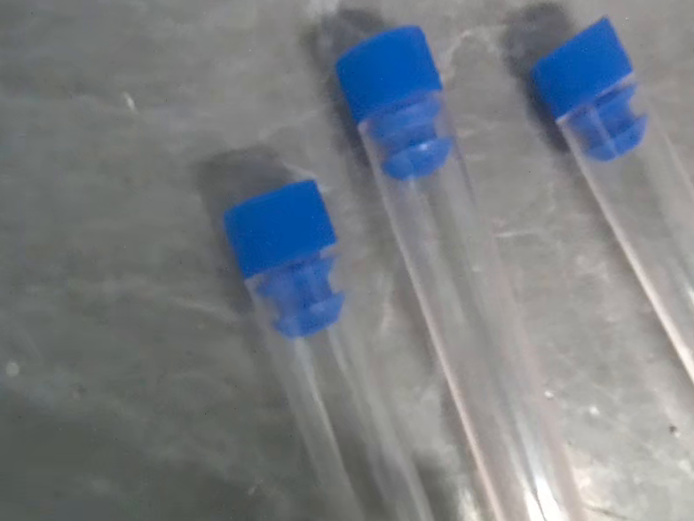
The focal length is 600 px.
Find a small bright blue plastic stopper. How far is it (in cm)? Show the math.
Location: (585, 76)
Edge pixels: (565, 43), (629, 150)
Apparent size = sqrt((629 - 565)^2 + (150 - 43)^2) = 125 px
Physical size ≈ 2.0 cm
Depth = focal length * physical size / apparent size = 600 * 2.0 / 125 = 9.6 cm
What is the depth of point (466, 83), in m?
0.11
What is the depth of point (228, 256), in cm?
9.8
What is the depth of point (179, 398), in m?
0.10
